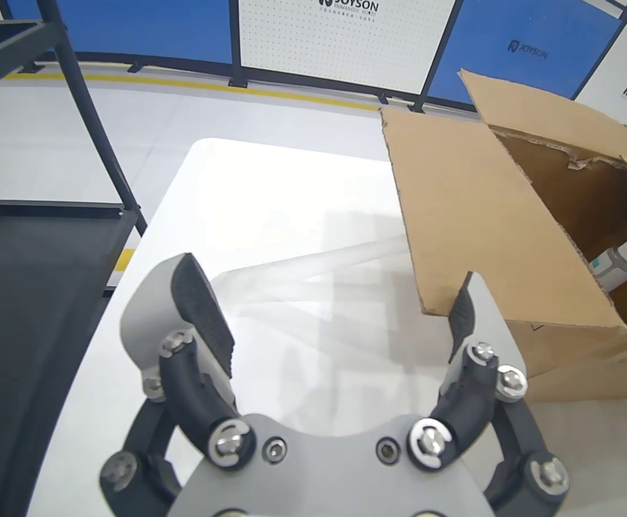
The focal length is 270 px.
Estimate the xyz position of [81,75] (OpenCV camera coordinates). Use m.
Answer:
(-0.359, -0.281, 0.410)

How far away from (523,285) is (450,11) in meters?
2.499

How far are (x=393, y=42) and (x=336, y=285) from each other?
2.311 meters

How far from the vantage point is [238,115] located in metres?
1.813

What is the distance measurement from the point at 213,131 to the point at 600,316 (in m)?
1.891

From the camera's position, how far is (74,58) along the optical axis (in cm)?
39.3

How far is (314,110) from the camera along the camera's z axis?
198.7cm

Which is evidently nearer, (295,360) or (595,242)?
(295,360)

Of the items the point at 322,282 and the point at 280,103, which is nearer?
the point at 322,282

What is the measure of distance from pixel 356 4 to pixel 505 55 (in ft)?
4.093

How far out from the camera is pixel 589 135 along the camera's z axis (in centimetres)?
29.2

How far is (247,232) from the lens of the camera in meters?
0.348

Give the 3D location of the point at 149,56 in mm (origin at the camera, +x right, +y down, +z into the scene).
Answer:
(-1166, -1433, 1904)

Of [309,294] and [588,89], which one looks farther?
[588,89]

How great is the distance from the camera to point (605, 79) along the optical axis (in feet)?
6.427

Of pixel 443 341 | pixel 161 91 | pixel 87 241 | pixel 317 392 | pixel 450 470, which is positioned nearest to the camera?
pixel 450 470

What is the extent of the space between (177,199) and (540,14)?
283.6 centimetres

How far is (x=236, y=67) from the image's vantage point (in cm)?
197.5

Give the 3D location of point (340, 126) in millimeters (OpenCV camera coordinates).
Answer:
(190, -934, 1900)

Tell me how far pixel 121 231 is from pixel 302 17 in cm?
199.9

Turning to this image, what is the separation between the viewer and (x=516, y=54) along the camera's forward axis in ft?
6.265

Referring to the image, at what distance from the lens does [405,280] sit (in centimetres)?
33.3

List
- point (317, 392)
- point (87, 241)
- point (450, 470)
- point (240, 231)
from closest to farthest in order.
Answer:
point (450, 470)
point (317, 392)
point (240, 231)
point (87, 241)
